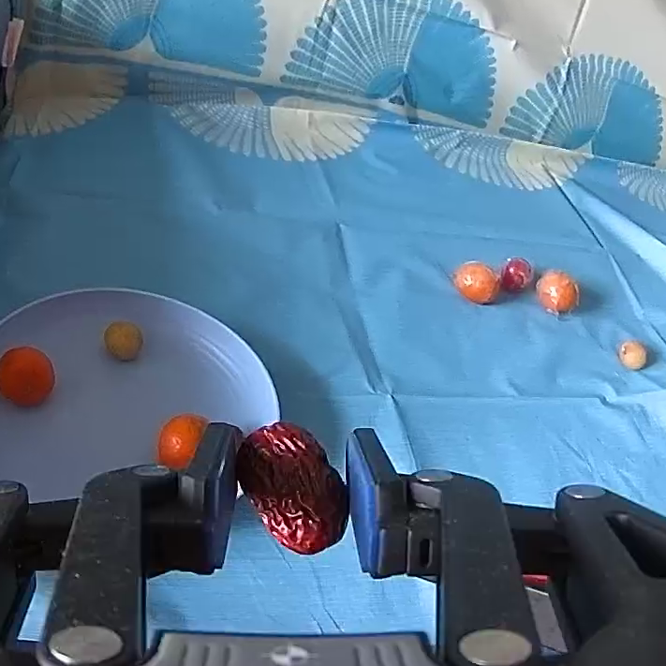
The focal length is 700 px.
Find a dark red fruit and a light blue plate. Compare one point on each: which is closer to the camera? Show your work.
Dark red fruit: pixel (302, 499), depth ≈ 13.1 cm
Light blue plate: pixel (104, 415), depth ≈ 42.4 cm
Depths: 13.1 < 42.4
Closer: dark red fruit
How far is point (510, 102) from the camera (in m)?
0.852
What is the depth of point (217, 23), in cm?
74.5
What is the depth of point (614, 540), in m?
0.081
